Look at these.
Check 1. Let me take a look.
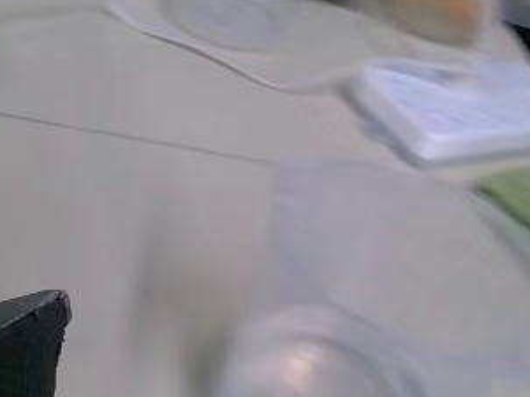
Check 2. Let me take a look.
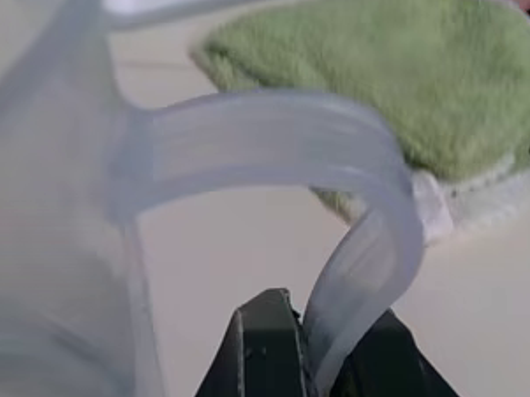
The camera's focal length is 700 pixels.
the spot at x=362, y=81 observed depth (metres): 0.298
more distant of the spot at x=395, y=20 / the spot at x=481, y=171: spot at x=395, y=20
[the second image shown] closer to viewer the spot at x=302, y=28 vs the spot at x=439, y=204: spot at x=439, y=204
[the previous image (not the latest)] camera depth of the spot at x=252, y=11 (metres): 0.570
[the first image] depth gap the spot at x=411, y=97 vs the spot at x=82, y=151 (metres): 0.124
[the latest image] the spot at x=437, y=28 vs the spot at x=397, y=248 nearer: spot at x=397, y=248
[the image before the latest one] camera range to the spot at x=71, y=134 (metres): 0.391
